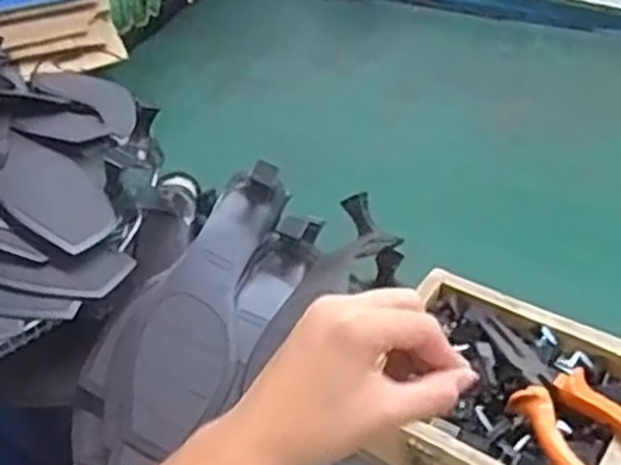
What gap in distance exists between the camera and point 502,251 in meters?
0.775

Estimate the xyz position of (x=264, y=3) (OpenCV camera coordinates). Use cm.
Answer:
(-7.3, -35.1, 122.5)

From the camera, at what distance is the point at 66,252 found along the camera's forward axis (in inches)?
23.46

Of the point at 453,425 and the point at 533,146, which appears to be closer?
the point at 453,425

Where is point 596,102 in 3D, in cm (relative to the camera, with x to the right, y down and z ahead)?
(30.9, -14.0, 88.2)

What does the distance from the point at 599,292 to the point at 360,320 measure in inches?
16.61

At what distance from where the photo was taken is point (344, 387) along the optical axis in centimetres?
38.2

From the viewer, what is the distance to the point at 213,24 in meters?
1.172

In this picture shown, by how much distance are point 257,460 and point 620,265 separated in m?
0.493

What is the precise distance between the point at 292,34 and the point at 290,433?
84.8 cm

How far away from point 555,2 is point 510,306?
0.628 metres

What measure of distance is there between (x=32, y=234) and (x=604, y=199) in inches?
21.24

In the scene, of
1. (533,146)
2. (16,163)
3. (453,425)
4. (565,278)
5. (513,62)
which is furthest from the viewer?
(513,62)

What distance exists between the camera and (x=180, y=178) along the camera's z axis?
727mm

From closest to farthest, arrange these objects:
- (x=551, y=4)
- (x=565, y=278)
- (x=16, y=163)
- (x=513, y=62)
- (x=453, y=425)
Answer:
(x=453, y=425), (x=16, y=163), (x=565, y=278), (x=513, y=62), (x=551, y=4)

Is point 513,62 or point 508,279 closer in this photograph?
point 508,279

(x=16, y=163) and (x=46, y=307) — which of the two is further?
(x=16, y=163)

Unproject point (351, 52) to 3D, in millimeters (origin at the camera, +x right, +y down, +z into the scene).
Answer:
(54, -243, 1081)

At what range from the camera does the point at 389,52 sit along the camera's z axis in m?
1.069

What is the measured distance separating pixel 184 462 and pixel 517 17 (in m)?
0.897

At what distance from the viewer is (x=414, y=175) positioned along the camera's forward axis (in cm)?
84.3

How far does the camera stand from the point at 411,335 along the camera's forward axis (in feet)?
1.328

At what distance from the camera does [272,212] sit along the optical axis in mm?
633
